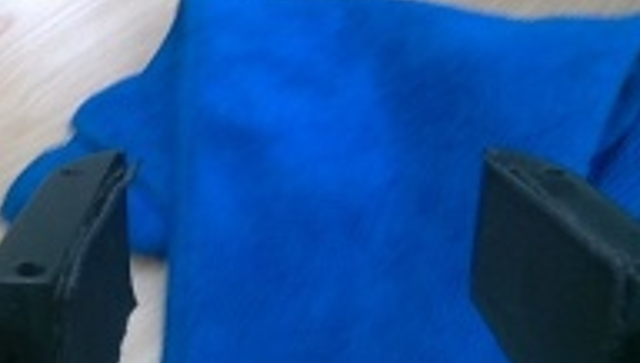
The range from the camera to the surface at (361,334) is 18.4 centimetres.
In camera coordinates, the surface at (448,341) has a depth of 18.3 centimetres.
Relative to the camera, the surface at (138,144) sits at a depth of 21.1 centimetres.
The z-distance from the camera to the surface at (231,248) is 19.2 centimetres.
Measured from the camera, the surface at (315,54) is 23.5 centimetres away.
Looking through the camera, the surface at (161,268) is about 19.3 centimetres away.
